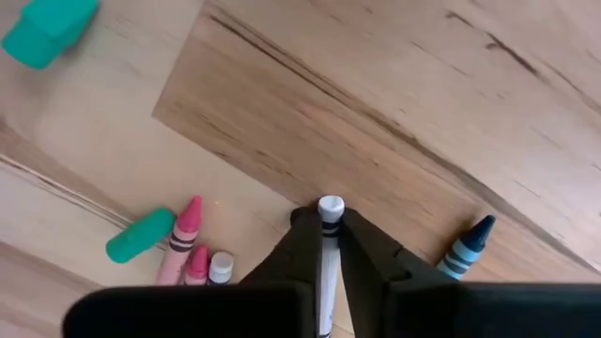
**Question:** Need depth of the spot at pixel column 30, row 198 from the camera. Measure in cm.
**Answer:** 9.7

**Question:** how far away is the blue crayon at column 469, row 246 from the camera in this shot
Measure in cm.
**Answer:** 8.9

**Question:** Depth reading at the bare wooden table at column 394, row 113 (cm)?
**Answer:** 8.0

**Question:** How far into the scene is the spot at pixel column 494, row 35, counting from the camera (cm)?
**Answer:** 7.1

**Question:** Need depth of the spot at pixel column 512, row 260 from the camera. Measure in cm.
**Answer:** 9.2

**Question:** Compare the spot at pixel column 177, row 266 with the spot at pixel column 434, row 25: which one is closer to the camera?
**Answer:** spot at pixel column 434, row 25

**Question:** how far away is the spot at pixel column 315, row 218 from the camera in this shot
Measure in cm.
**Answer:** 9.4

